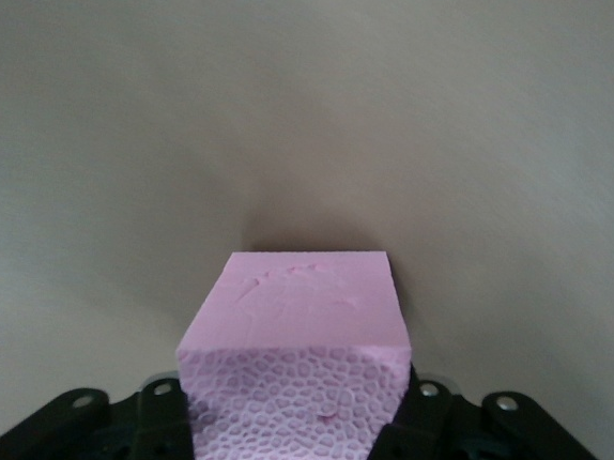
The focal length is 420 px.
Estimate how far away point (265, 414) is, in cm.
11.0
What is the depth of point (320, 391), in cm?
10.9
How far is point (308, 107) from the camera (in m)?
0.15
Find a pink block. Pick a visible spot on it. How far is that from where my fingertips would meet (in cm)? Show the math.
Where the fingertips would meet: pixel (306, 365), depth ≈ 16.4 cm
Pink block: pixel (294, 348), depth ≈ 10.5 cm
Forward = object depth − fingertip depth = 10.5 − 16.4 = -5.9 cm
Right of the fingertips ≈ 0.1 cm
Down from the fingertips ≈ -2.7 cm
Straight-line distance = √(forward² + right² + down²) = √((-5.9)² + 0.1² + (-2.7)²) = 6.5 cm
